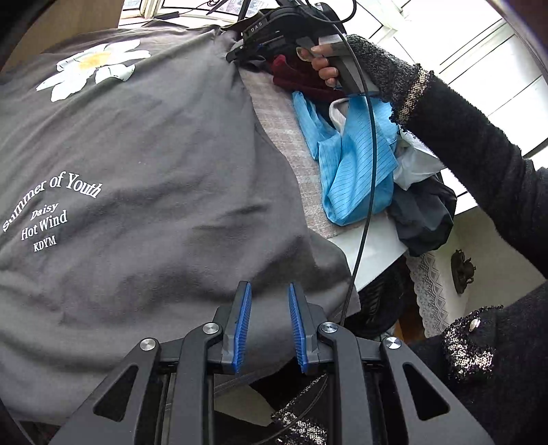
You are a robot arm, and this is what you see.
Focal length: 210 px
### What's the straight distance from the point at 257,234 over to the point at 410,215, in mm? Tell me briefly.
That's roughly 261 millimetres.

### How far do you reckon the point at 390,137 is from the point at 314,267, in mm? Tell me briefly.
About 229 millimetres.

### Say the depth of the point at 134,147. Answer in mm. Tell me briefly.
I'd estimate 163 millimetres.

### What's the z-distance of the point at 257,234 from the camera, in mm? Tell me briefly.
Looks like 179 millimetres.

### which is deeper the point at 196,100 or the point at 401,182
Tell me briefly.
The more distant is the point at 401,182.

